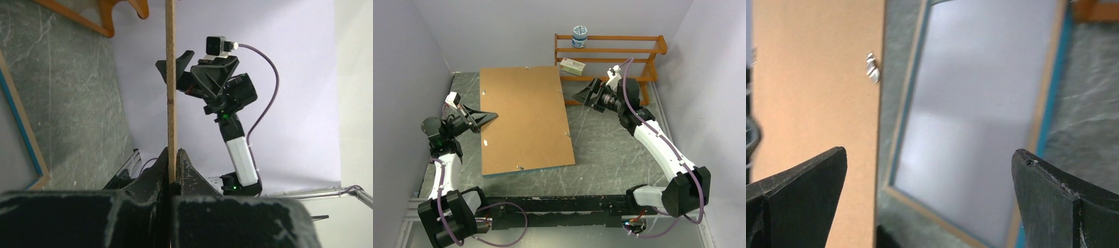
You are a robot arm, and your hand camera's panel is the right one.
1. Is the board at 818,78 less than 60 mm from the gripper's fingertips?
no
